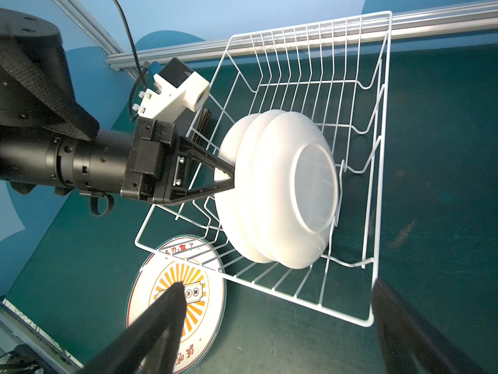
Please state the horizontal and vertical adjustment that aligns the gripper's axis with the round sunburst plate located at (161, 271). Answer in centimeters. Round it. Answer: left 21 and down 25
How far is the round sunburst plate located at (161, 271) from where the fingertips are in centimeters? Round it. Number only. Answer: 40
